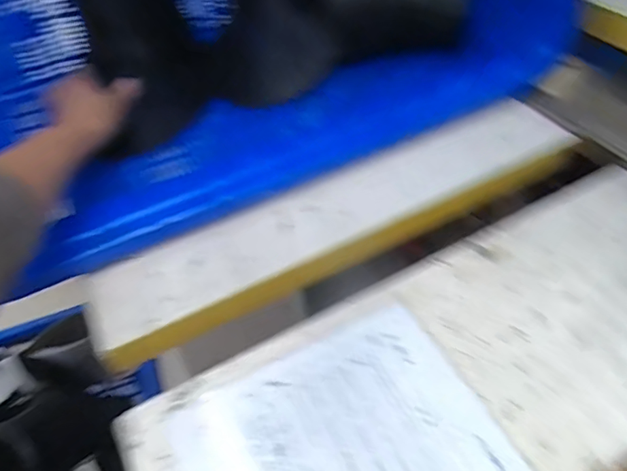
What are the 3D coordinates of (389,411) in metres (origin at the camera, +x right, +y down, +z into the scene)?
(0.056, 0.130, 0.371)

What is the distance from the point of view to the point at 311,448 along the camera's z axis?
359mm

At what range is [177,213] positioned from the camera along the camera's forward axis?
50.5 centimetres

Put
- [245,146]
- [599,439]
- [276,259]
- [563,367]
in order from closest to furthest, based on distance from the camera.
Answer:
[599,439], [563,367], [276,259], [245,146]

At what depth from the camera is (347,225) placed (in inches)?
20.70

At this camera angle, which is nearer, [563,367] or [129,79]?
[563,367]

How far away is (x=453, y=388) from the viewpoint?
14.85 inches

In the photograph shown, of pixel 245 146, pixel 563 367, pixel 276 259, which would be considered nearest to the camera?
pixel 563 367

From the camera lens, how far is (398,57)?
2.041ft

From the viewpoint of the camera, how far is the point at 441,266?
45.6 cm

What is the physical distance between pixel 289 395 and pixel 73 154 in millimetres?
303

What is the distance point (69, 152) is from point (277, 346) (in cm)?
26.9

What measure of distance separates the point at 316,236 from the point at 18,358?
24.47 inches

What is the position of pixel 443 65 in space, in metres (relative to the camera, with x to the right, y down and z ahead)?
(0.157, -0.204, 0.603)

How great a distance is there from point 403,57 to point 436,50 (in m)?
0.040

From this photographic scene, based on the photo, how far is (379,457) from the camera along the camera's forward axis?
351 millimetres

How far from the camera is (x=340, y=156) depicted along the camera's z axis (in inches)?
21.97

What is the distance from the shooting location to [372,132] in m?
0.585

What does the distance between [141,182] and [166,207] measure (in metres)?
0.052

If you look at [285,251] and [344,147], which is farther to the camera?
[344,147]

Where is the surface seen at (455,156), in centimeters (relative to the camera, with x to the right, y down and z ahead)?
(16.5, -9.2, 57.9)

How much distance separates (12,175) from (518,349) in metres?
0.436

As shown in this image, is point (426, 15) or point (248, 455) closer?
point (248, 455)
